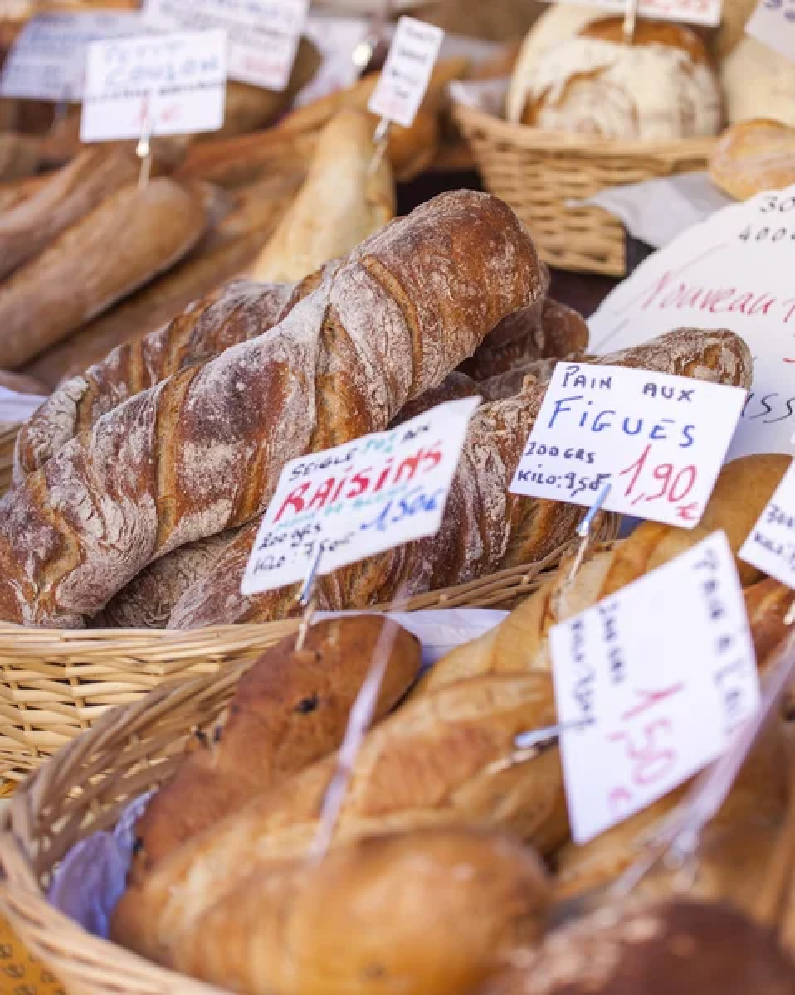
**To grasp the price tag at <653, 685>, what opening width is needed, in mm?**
about 80mm

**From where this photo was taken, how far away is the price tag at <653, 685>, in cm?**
about 72.9cm

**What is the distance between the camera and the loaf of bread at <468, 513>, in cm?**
about 93.9cm

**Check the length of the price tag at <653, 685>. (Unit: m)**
about 0.129m

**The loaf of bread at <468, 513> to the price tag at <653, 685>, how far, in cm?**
about 22.9cm

